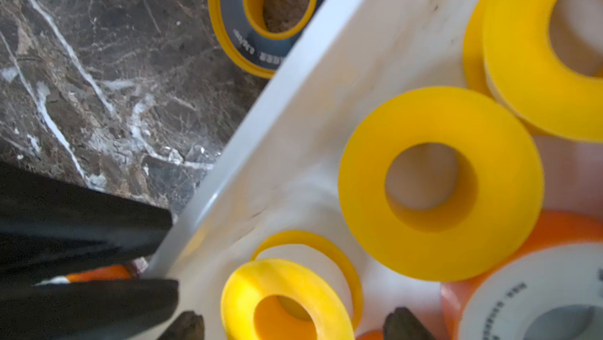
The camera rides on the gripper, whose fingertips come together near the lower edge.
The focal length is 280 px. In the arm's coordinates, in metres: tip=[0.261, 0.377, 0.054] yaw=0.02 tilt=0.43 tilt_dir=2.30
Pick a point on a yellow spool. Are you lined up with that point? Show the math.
Yellow spool: pixel (287, 327)
Going straight down, the gripper lands at: (305, 301)
Error right in the image ≈ -0.009 m
Error up in the image ≈ -0.019 m
Image right, in the arm's axes = (cos(yaw), sin(yaw)) = (cos(0.02), sin(0.02)) = (1.000, 0.020)
Image up, in the arm's axes = (-sin(yaw), cos(yaw)) = (-0.020, 1.000)
Move = error right * image right + error up * image up = -0.009 * (1.000, 0.020) + (-0.019) * (-0.020, 1.000) = (-0.009, -0.019) m
New position = tip + move = (0.261, 0.377) + (-0.009, -0.019) = (0.252, 0.358) m
Distance to move = sqrt((-0.009)^2 + (-0.019)^2) = 0.021 m
Lined up (within 0.02 m)? 0.021 >= 0.02, so no
